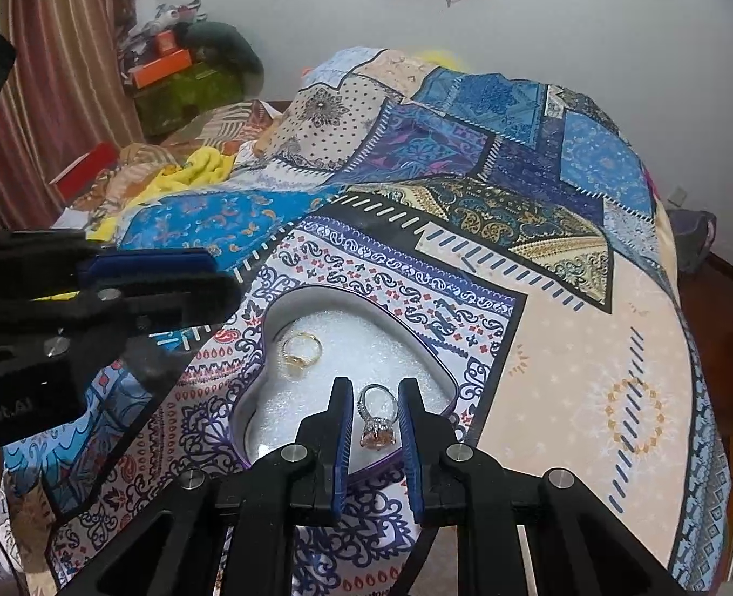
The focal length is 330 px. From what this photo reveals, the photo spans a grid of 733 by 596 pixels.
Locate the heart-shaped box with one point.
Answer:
(438, 353)

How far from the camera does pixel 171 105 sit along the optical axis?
1.184 m

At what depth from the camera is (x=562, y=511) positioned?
5.1 centimetres

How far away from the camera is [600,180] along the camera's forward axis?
0.449 meters

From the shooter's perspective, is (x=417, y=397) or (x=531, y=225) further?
(x=531, y=225)

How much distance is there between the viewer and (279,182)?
47.3 centimetres

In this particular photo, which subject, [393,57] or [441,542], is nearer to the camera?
[441,542]

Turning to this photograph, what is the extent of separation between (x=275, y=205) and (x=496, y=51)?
1.273 metres

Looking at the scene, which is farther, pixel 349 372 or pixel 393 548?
pixel 349 372

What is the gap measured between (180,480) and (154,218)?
11.91 inches

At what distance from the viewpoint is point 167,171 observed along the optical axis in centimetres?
54.1

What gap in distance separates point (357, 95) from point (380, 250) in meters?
0.461

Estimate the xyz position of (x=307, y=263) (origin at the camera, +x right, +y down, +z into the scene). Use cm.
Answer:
(-4.1, -2.4, 22.7)

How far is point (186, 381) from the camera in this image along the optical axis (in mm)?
178

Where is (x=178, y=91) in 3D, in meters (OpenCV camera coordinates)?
(-0.858, -0.948, 1.130)

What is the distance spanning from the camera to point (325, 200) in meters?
0.289

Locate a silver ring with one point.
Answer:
(378, 417)

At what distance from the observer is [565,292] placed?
8.40 inches
